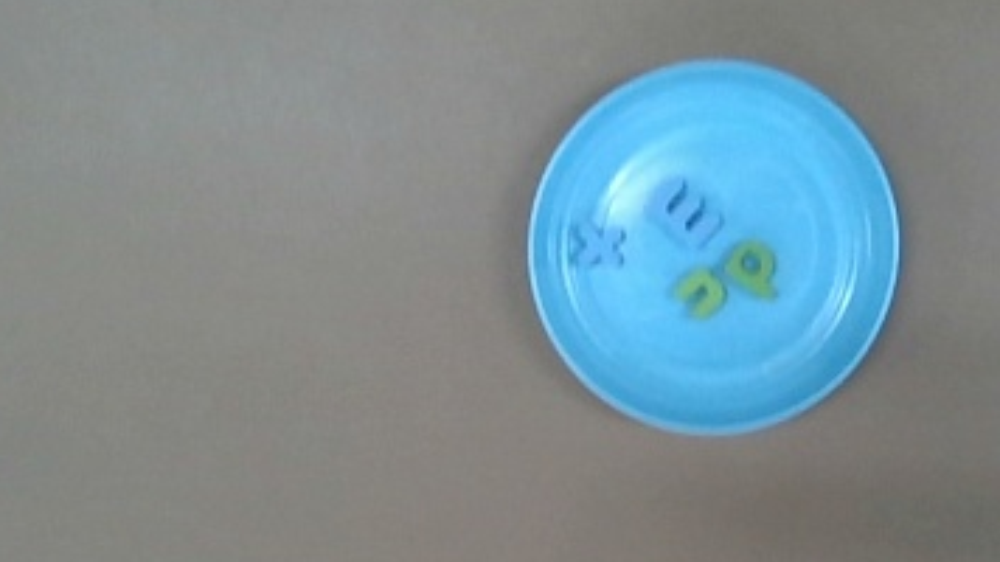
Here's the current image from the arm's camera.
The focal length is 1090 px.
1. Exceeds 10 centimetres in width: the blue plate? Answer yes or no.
Yes
